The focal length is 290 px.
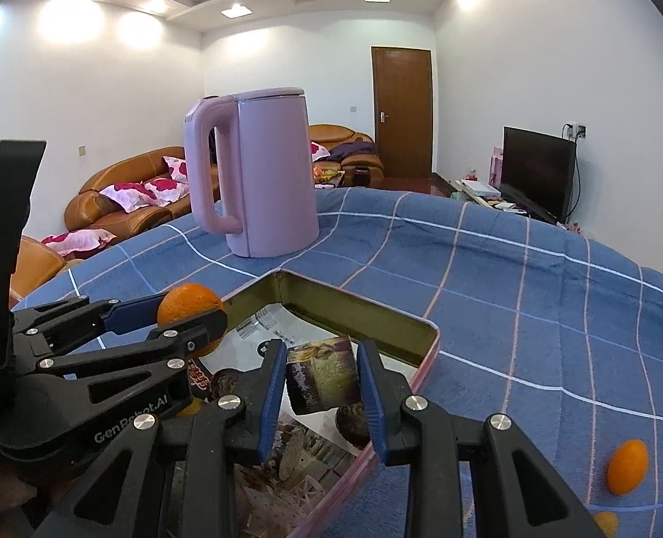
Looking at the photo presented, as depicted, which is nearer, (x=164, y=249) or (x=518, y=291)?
(x=518, y=291)

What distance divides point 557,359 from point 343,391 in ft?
0.684

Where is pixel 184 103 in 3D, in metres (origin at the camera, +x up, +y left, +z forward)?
(2.345, 2.021, 3.134)

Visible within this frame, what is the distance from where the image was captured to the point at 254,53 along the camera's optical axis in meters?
3.259

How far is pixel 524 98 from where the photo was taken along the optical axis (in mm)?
1437

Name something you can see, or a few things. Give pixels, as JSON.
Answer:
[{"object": "orange kumquat", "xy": [626, 466]}]

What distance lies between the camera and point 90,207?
1621mm

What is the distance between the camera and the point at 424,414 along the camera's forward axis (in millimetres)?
68

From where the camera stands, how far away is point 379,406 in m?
0.074

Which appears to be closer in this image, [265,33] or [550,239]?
[550,239]

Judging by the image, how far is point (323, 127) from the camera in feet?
11.732

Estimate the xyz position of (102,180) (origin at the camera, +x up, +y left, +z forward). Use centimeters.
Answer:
(78.4, 195.7, 179.5)

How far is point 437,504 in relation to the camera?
0.039 m

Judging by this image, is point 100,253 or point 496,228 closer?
point 496,228

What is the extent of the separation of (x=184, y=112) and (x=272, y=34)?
176.2cm

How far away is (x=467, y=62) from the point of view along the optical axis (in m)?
2.214

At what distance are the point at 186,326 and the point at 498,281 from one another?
0.977 feet

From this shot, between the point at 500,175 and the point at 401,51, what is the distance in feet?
9.125
